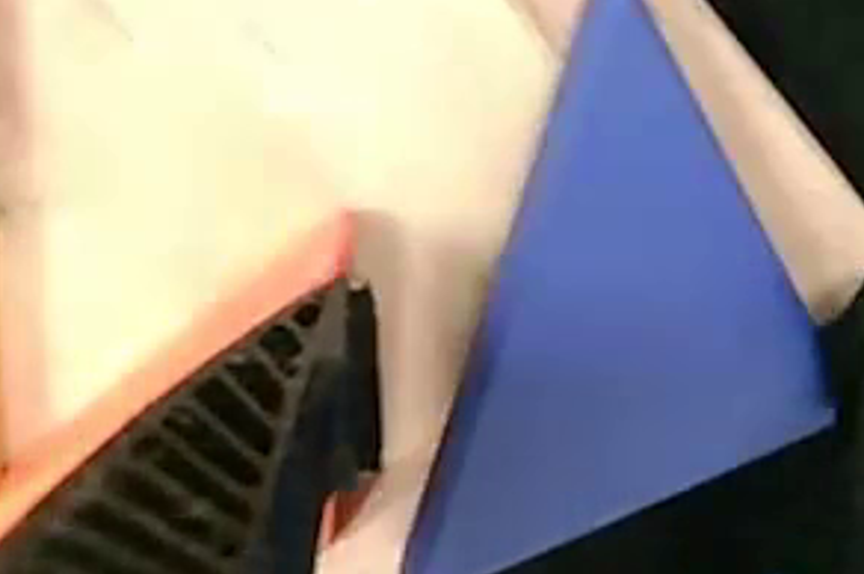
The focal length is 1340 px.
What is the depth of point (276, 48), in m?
0.125
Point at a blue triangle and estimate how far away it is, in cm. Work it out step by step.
Pixel: (640, 365)
Endpoints: (496, 276), (820, 379)
Size in the image = √((820 - 496)² + (379 - 276)²) = 340 px
Real size ≈ 3.4 cm
Depth = focal length · real size / size in the image = 1340 · 3.4 / 340 = 13.4 cm
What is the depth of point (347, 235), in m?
0.132
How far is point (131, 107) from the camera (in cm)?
12.7
